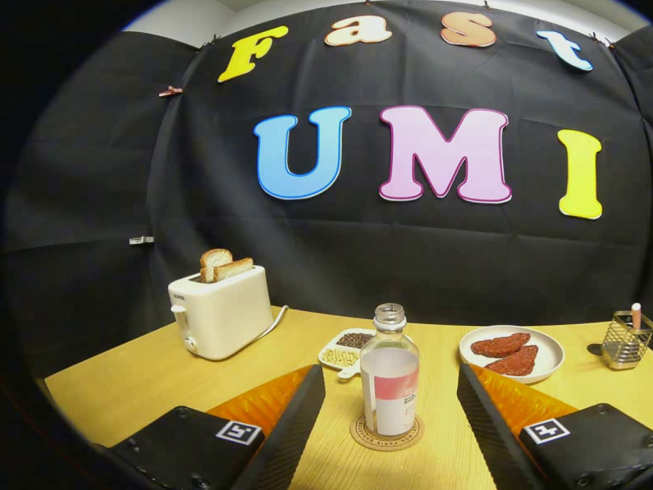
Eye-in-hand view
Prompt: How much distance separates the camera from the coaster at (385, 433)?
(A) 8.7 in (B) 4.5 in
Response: (A) 8.7 in

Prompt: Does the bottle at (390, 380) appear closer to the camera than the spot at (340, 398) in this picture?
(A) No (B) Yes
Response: (B) Yes

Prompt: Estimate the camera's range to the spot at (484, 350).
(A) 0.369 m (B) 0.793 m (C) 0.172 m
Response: (A) 0.369 m

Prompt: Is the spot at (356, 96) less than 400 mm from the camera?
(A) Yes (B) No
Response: (B) No

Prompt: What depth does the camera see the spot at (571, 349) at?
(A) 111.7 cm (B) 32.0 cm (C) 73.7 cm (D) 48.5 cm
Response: (B) 32.0 cm

